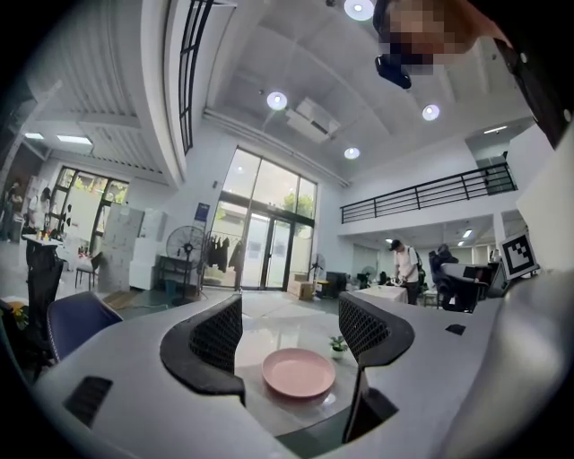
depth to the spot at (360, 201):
5.07 m
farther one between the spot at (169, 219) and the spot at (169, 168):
the spot at (169, 219)
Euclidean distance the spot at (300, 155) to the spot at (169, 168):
4.00 m
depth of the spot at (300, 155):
4.55 m
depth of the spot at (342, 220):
5.83 m
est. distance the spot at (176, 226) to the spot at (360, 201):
6.11 m
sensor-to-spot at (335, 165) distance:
6.00 m
